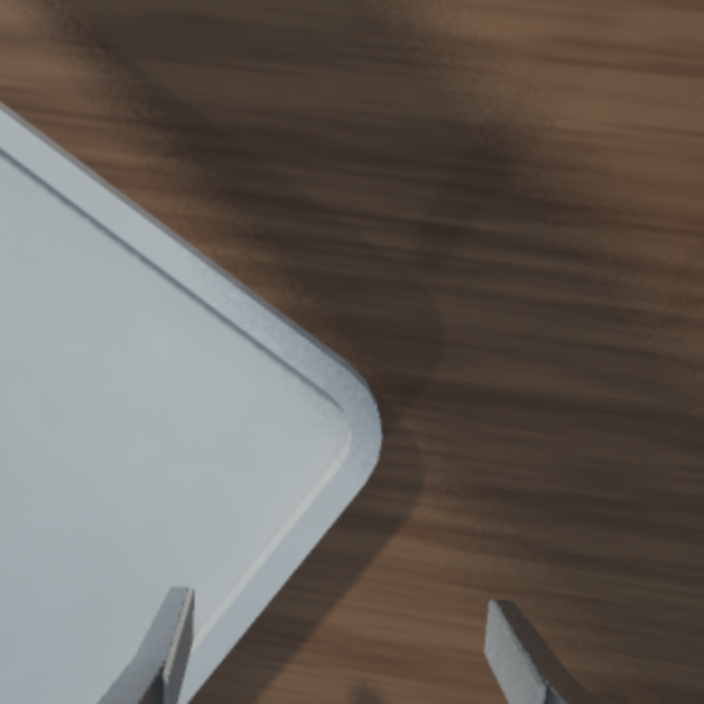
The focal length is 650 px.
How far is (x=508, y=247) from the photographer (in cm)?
18.0

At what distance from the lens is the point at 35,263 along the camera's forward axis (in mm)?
175

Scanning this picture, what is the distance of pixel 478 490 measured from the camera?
189 mm

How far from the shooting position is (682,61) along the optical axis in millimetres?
175

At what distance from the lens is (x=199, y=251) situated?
17.7 centimetres

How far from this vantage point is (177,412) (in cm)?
18.2

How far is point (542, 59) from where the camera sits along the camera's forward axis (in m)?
0.174

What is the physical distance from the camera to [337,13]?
0.560 ft

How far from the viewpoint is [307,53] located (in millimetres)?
172
